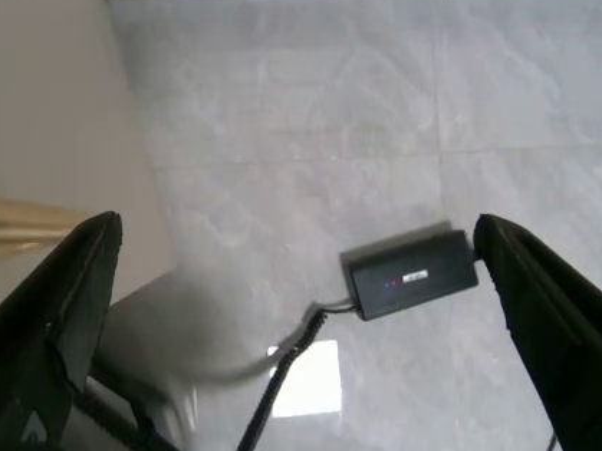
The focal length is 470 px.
how about the spot at pixel (217, 59), is it farther than 150 cm from the camera no
For this image, determine the depth of the spot at pixel (441, 418). around 82.2 cm
Can you tell how far the spot at pixel (279, 122) is from the camera? around 79.1 cm
